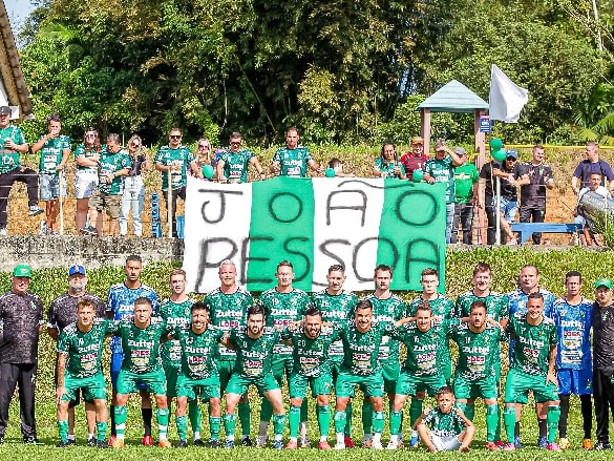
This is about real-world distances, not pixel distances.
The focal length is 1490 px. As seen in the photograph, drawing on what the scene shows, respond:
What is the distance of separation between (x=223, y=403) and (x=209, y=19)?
19536 millimetres

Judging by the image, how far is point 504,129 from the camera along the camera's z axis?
35557 millimetres

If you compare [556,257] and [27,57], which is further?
[27,57]

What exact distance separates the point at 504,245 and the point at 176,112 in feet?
55.1

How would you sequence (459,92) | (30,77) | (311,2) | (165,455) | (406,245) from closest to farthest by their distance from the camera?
(165,455) < (406,245) < (459,92) < (311,2) < (30,77)

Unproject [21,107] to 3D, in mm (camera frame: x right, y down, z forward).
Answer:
(-6977, -3001, 36432)

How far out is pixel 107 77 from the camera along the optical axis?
131 ft

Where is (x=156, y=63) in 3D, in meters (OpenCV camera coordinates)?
(-3.81, -4.23, 37.82)

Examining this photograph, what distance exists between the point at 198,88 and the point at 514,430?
73.2ft

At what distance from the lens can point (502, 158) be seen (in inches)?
878

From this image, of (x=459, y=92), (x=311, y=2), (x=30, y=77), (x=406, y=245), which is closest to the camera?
(x=406, y=245)

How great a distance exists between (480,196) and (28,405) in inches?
348

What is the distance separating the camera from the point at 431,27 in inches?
1492

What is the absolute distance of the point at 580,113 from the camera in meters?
37.2

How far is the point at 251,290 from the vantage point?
2062cm

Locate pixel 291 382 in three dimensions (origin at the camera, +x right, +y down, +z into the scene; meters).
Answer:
(-0.17, 1.63, 15.99)

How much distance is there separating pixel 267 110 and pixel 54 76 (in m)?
6.85

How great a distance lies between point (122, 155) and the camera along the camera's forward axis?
21.6 meters

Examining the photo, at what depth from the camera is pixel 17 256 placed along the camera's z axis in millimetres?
21572

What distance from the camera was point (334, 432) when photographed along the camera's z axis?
17580 mm

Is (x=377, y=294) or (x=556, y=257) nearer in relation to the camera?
(x=377, y=294)

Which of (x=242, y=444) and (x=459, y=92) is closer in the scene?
(x=242, y=444)

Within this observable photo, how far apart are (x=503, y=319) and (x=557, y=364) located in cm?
77
